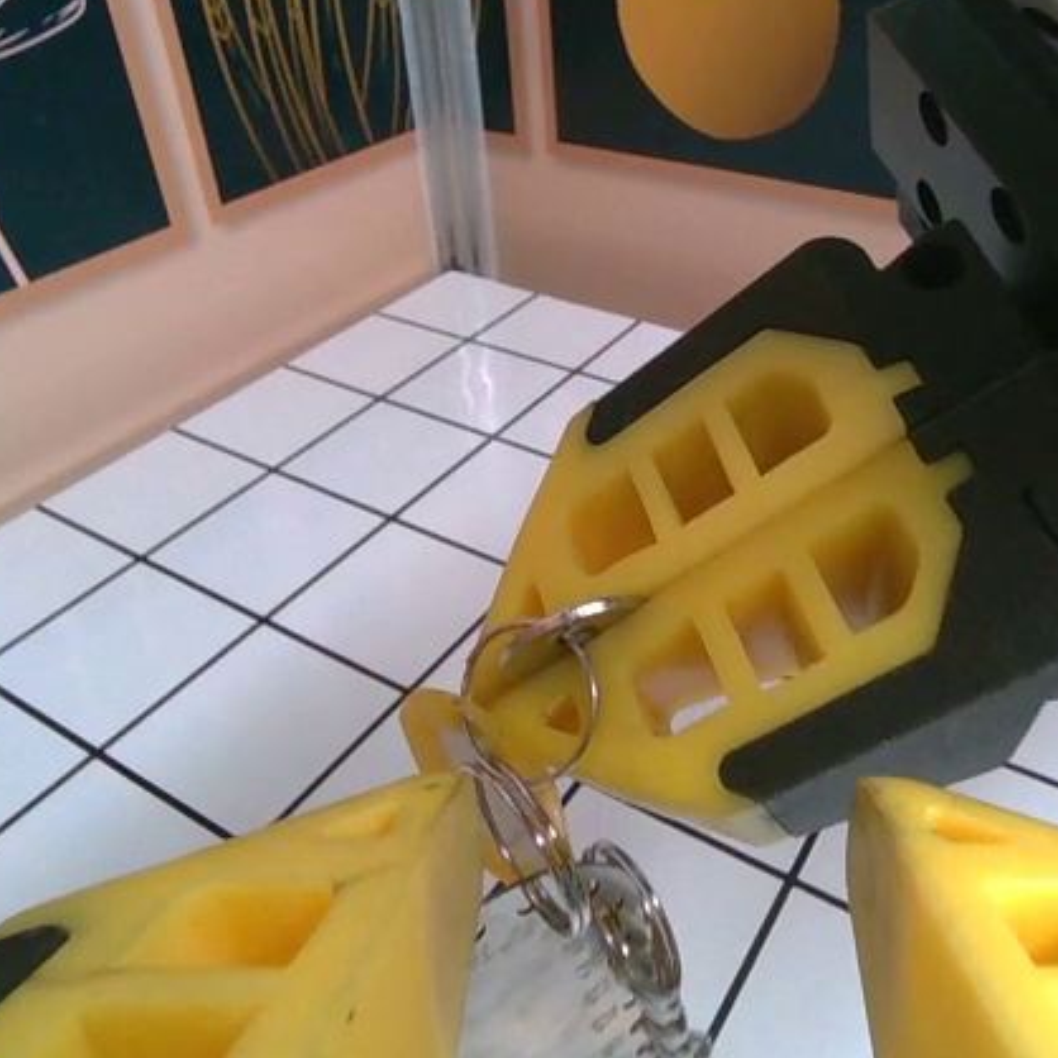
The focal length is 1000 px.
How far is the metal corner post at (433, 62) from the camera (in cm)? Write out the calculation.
Actual size ~ 5.9 cm
Opposite edges: (405, 65), (476, 58)
Size in pixels = sqrt((476 - 405)**2 + (65 - 58)**2) = 71 px
Distance from the camera = focal length * actual size / size in pixels = 1000 * 5.9 / 71 = 83.1 cm
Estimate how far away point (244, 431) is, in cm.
67.5
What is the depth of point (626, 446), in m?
0.118
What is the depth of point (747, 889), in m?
0.398
